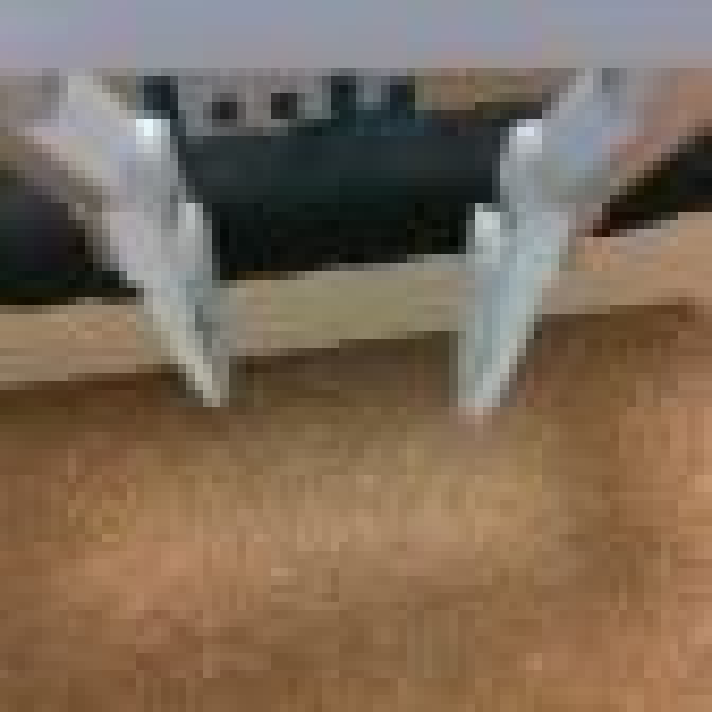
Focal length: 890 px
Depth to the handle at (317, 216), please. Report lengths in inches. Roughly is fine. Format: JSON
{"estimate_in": 7}
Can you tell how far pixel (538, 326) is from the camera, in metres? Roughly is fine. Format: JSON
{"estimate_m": 0.35}
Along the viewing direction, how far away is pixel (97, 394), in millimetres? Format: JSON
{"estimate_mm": 335}
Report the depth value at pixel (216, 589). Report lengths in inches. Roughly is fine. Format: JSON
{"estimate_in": 11}
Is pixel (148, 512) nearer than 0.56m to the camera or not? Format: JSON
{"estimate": true}
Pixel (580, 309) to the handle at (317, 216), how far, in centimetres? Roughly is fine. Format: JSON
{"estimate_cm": 20}
